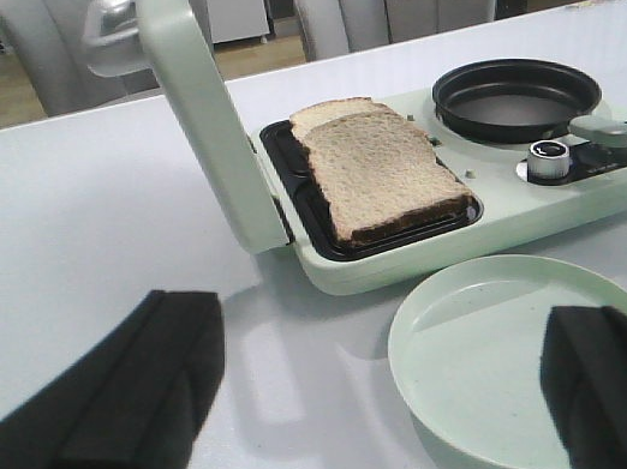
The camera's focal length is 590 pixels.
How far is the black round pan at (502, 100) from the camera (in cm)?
56.8
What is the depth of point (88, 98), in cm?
153.4
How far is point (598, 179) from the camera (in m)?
0.480
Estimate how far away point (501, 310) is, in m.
0.439
